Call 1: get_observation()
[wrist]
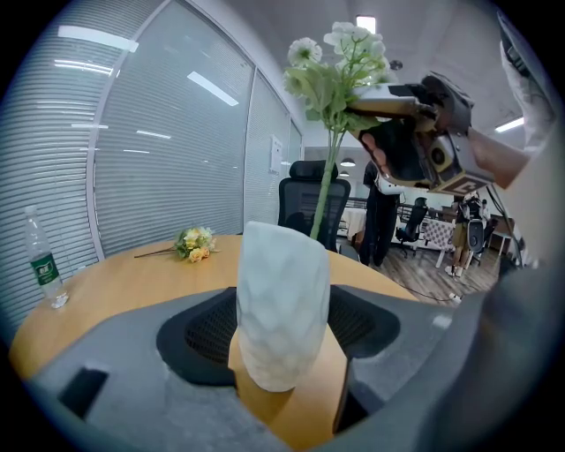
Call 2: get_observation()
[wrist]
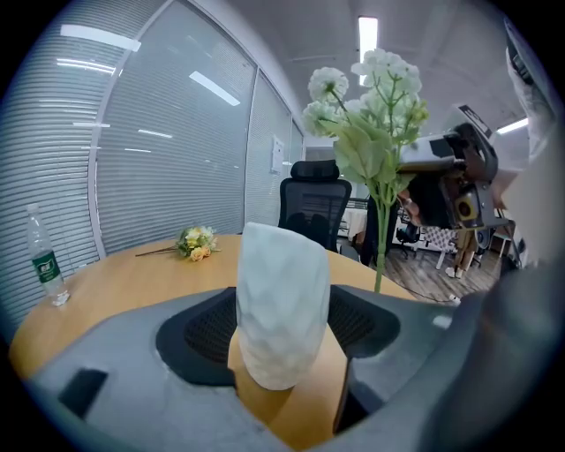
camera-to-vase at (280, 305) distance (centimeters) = 6.5
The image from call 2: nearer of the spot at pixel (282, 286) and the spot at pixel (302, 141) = spot at pixel (282, 286)
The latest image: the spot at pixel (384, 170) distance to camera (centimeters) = 9.3
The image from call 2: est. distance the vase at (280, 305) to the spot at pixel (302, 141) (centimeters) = 328.2
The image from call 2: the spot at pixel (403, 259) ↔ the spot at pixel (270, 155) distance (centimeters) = 301.2
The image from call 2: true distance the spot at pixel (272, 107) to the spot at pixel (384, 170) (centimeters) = 190.5
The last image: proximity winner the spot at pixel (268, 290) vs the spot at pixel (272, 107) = spot at pixel (268, 290)
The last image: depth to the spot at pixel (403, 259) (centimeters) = 206.6
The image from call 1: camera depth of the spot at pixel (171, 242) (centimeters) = 49.0
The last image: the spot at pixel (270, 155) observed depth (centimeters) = 152.4
